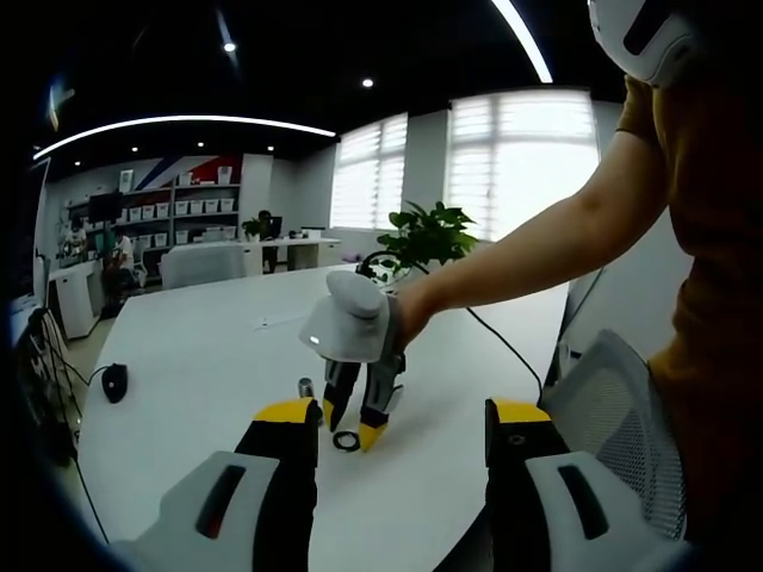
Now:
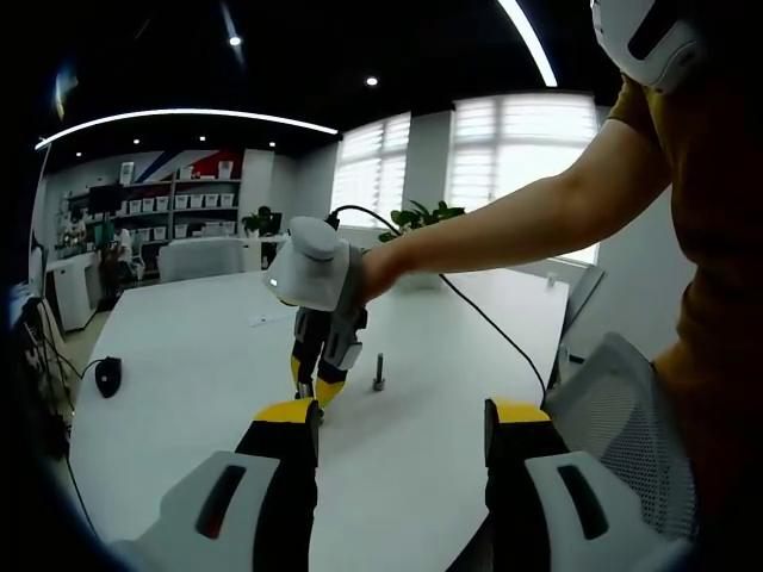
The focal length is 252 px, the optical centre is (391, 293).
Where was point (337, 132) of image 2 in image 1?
[335, 135]
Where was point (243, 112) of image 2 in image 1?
[241, 117]
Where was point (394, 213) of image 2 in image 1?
[392, 215]
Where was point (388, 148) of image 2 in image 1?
[385, 149]
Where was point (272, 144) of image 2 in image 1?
[270, 148]
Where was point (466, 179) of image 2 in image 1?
[465, 178]
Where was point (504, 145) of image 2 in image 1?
[502, 143]
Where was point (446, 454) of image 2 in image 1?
[443, 451]
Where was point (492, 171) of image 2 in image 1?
[491, 169]
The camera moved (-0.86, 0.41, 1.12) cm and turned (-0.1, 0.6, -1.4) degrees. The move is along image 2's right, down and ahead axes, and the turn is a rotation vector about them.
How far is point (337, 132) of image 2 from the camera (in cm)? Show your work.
Same point in image 1: (335, 135)
Lens distortion: too large to triangulate
Estimated depth ~ 372.9 cm
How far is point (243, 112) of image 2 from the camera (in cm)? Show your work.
Same point in image 1: (241, 117)
Lens distortion: too large to triangulate
Estimated depth ~ 255.6 cm
